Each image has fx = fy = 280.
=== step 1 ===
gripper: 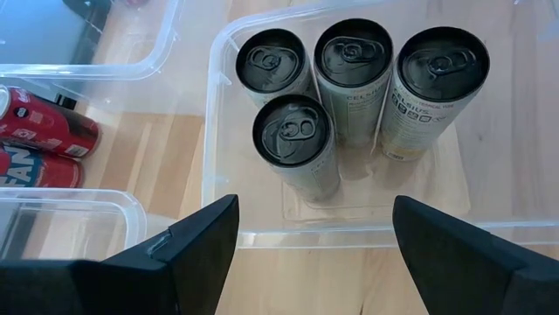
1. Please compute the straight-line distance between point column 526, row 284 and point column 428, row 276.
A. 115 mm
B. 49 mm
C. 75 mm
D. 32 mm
D
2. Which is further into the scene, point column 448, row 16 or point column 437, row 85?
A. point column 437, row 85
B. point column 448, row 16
B
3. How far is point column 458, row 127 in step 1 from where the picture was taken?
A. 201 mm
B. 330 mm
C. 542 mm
B
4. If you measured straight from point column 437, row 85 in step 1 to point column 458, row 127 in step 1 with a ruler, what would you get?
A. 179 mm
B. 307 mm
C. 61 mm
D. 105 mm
A
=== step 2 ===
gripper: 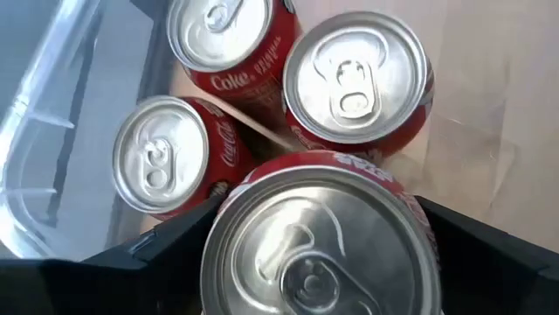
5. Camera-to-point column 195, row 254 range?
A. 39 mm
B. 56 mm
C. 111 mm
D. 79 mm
D
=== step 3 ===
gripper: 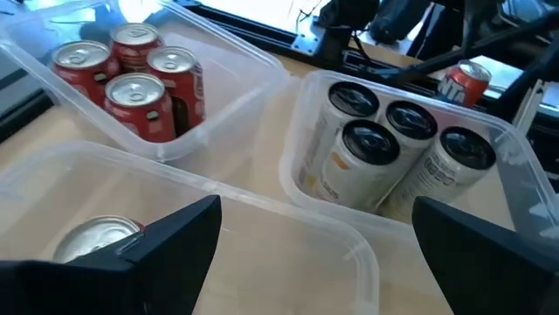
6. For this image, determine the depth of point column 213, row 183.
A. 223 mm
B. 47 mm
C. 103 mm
A
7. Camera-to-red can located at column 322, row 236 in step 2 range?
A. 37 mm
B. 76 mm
B
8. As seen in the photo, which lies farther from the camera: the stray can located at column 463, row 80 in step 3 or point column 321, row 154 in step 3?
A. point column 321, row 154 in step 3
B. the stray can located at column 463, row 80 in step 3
B
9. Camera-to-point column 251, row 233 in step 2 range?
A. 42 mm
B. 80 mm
B
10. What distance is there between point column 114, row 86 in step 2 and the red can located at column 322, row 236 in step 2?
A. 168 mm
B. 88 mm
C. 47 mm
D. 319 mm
D
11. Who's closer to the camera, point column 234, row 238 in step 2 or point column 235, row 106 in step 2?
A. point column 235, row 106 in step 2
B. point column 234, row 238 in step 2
B
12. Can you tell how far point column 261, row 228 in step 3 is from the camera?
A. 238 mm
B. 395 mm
A
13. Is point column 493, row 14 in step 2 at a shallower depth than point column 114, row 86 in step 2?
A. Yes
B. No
A
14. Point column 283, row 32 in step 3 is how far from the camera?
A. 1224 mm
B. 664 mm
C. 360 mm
B
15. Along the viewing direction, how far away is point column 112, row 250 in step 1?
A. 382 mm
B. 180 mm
A
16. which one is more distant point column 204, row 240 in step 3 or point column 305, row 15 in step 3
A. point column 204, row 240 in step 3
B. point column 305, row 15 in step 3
B
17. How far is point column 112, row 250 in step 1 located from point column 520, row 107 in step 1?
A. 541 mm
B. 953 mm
A
